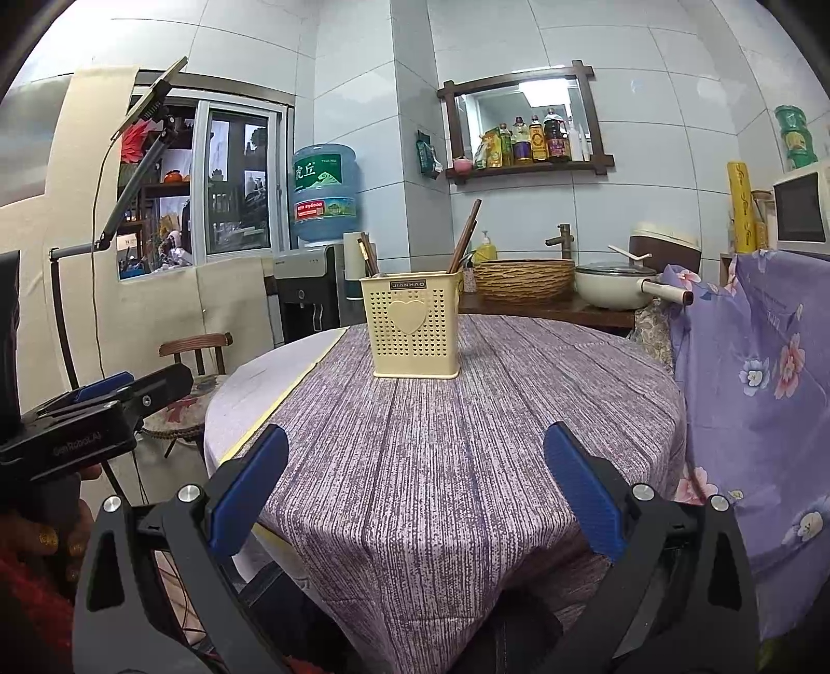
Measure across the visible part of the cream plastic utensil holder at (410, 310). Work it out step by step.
True span ~ 13.4 cm
Edge pixels: (368, 327), (457, 324)
Apparent span = sqrt((457 - 368)**2 + (327 - 324)**2) = 89 px
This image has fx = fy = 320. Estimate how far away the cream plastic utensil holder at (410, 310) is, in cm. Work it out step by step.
Depth = focal length * true span / apparent span = 320 * 13.4 / 89 = 48.2 cm
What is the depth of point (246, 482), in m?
0.078
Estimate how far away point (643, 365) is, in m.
0.431
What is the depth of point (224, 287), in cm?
103.0
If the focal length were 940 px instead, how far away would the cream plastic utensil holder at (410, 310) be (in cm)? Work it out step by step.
Depth = focal length * true span / apparent span = 940 * 13.4 / 89 = 141.5 cm
